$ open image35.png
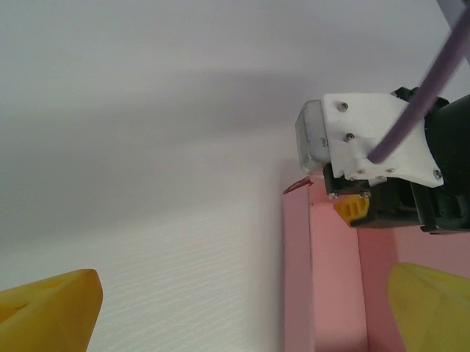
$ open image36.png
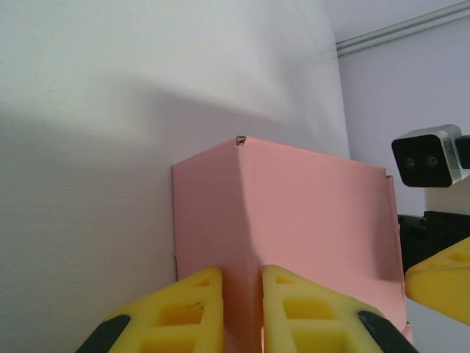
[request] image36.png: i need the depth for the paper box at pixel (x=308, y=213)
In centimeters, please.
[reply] Roughly 12.4 cm
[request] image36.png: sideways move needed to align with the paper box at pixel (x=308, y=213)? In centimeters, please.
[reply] Right: 3.0 cm
